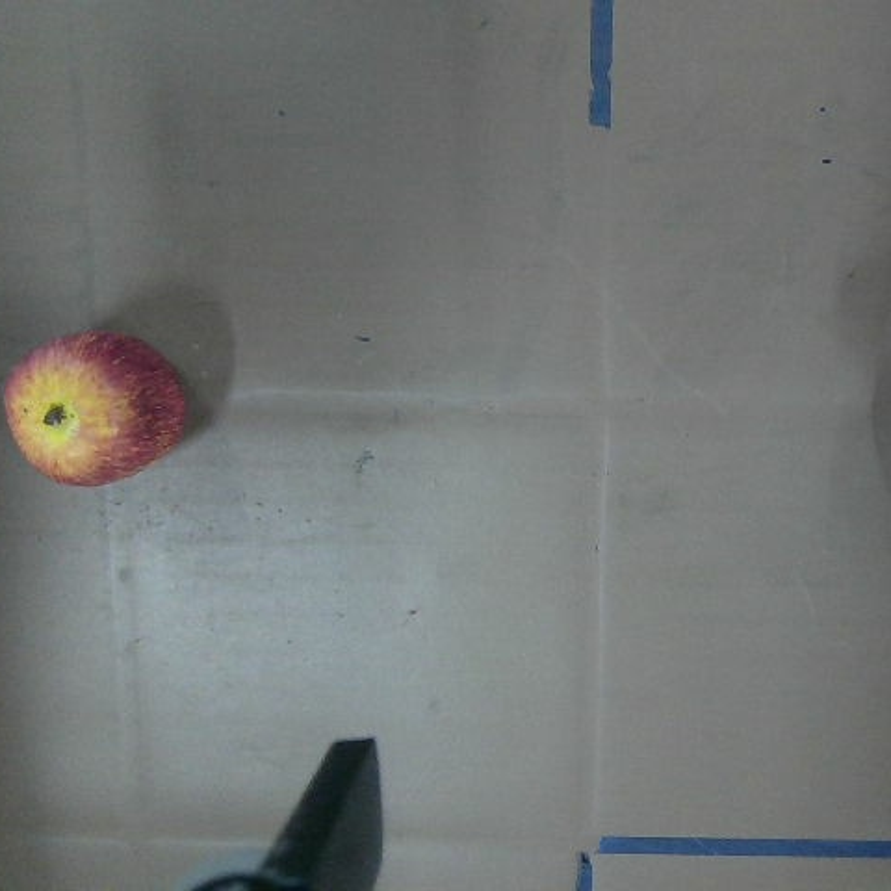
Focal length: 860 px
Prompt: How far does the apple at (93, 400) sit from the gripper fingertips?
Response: Something like 31.1 centimeters.

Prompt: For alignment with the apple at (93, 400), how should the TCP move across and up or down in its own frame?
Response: It's 21.8 centimeters to the left and 5.4 centimeters up.

